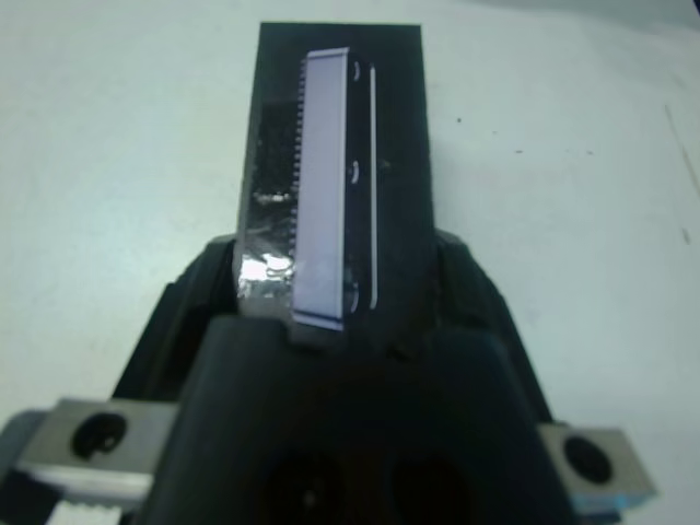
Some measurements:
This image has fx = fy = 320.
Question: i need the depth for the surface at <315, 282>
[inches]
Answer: 3.3 in

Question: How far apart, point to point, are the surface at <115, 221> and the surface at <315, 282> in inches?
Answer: 3.6 in

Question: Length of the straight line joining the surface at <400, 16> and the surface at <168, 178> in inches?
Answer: 5.5 in

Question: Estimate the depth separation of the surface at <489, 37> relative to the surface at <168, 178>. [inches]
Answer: 1.2 in

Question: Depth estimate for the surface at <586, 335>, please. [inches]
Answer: 5.0 in

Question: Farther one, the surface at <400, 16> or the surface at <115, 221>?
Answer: the surface at <400, 16>

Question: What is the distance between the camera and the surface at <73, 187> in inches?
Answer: 5.0 in

